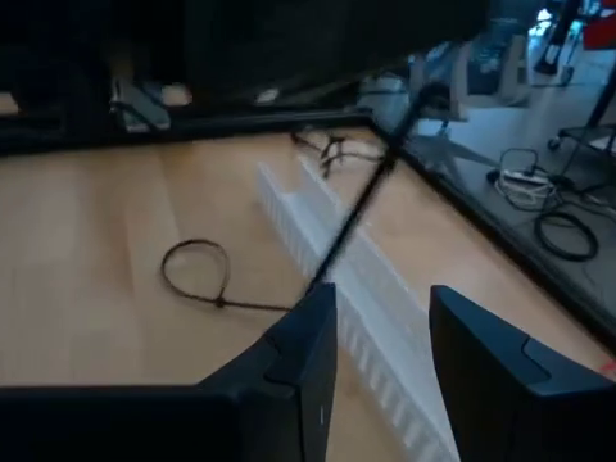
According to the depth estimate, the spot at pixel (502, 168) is 206.7 cm from the camera.
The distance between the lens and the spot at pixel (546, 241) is 164.5 cm.
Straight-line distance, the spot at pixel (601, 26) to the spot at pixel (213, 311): 251.0 cm.
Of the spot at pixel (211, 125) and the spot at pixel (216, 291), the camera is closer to the spot at pixel (216, 291).
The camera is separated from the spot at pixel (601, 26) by 198.4 cm.
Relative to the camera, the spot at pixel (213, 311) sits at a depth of 33.4 cm.
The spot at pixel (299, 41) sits 12.4 cm from the camera.
